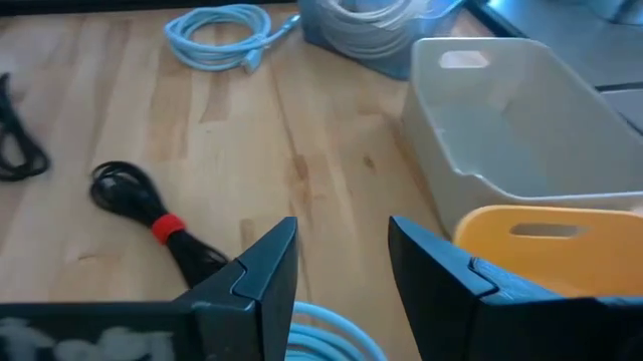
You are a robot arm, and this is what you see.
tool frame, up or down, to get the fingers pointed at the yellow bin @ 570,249 Go down.
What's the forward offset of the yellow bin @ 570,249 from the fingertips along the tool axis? About 9.1 cm, forward only.
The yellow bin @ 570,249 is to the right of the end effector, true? yes
